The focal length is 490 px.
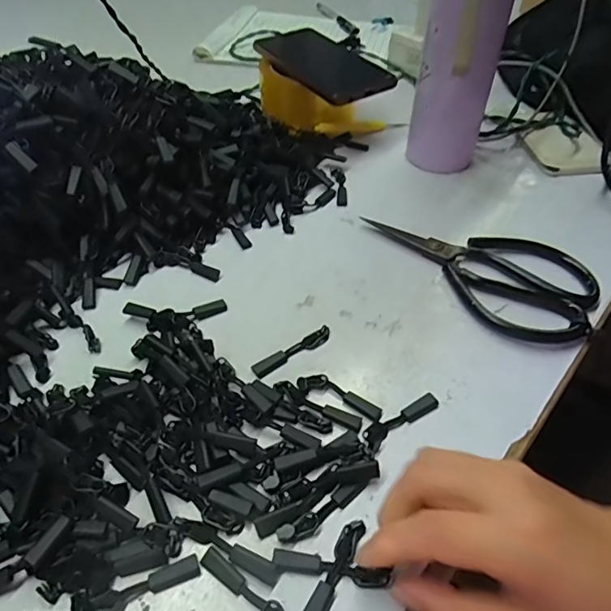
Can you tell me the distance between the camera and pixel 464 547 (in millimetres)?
187

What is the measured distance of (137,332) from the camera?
0.336 m

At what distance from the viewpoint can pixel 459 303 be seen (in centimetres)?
35.2

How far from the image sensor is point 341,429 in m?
0.289

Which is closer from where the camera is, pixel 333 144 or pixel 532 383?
pixel 532 383

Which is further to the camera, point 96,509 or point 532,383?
point 532,383

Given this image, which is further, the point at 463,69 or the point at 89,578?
the point at 463,69

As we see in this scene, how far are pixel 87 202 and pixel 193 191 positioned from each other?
0.259 ft

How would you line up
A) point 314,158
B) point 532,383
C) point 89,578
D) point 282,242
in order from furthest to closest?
point 314,158, point 282,242, point 532,383, point 89,578

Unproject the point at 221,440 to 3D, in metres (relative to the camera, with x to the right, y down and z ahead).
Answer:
(-0.046, 0.075, 0.269)

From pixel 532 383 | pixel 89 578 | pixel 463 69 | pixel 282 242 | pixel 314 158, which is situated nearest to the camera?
pixel 89 578

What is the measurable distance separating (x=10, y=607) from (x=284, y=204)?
12.74 inches

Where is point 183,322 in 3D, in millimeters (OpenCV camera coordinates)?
(-83, 11, 334)

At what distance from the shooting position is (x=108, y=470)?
27.1 cm

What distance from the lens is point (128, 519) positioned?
0.799 ft

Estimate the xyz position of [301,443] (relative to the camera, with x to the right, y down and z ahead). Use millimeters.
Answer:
(-3, 78, 277)

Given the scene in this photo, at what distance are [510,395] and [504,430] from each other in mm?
27

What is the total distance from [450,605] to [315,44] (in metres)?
0.520

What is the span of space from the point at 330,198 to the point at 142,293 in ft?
0.607

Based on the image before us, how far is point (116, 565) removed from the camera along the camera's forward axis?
23.5cm

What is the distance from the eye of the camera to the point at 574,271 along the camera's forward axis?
1.220 ft

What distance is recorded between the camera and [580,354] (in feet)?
1.055

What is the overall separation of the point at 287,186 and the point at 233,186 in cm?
5.1
